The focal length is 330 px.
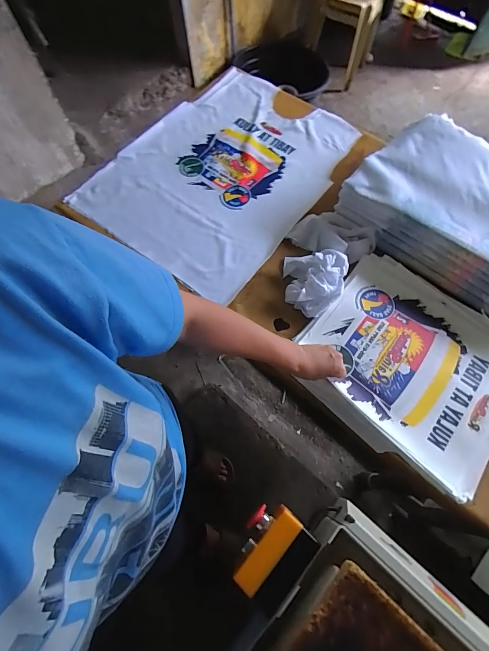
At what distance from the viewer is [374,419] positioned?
63.2 cm

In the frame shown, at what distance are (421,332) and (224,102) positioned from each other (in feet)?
2.895

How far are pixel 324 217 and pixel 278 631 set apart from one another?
0.796m

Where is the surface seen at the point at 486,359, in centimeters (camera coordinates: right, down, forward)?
(49.5, 6.9, 68.3)

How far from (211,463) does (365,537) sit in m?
0.837

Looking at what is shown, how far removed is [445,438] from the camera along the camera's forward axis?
2.042 feet

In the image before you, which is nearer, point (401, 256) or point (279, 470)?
point (401, 256)

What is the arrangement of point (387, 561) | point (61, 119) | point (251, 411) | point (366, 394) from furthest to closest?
1. point (61, 119)
2. point (251, 411)
3. point (366, 394)
4. point (387, 561)

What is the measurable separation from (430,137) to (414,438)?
2.301 ft

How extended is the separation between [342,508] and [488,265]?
0.564 m

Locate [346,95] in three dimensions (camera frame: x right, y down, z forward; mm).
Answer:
(702, -1587, 2305)

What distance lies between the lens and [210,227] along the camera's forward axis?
83.7 cm

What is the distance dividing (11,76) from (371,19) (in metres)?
2.023

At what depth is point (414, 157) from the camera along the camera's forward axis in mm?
784

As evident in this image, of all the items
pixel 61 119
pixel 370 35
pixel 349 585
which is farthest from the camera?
pixel 370 35

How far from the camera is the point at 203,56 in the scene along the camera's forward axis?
6.573ft

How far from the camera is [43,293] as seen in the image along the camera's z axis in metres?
0.185

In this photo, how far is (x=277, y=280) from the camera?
2.543 ft

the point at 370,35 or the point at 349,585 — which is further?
the point at 370,35

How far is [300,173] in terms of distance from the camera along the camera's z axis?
0.914 meters

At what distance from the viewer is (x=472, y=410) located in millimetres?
641

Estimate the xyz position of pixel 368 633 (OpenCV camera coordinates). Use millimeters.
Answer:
(139, 347, 376)

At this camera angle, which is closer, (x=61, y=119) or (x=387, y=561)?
(x=387, y=561)
